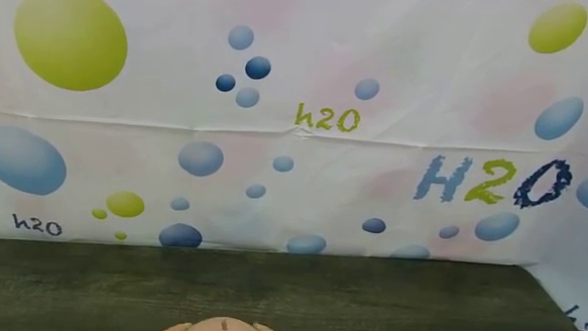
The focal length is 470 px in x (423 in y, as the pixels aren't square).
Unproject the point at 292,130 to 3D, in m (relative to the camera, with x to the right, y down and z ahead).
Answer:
(-0.003, -0.048, 0.610)

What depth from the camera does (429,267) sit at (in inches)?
30.90

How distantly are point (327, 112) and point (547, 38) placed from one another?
0.787ft

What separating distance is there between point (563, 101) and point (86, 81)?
556 mm

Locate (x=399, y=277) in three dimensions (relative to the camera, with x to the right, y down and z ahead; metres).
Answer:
(0.154, 0.186, 0.753)

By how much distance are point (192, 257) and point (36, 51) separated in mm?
387

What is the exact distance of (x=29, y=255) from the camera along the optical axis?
63.2 centimetres

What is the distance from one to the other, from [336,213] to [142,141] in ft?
0.988

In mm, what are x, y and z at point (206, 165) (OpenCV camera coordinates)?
(-115, 0, 617)

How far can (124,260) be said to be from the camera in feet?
2.180

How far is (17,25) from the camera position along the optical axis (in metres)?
0.468

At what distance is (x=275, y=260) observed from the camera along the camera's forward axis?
2.391 ft

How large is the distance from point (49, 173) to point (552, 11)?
0.622 meters

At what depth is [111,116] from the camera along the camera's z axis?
1.809 feet

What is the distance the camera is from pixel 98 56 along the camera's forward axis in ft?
1.628

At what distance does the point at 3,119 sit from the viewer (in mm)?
540

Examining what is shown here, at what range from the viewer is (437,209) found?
71.7 centimetres
